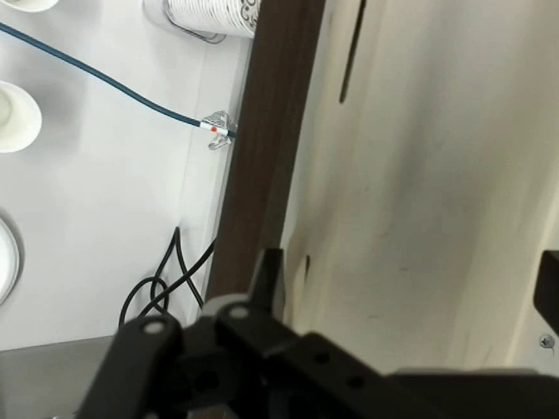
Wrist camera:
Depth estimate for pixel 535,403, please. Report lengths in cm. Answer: About 8.3 cm from the camera.
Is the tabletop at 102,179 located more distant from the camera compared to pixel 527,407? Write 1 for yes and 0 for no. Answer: 1
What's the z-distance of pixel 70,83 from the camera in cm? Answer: Approximately 76.3 cm.
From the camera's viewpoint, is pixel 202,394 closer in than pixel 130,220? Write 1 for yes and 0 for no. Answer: 1
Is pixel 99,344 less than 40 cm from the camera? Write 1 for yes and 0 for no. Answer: 0
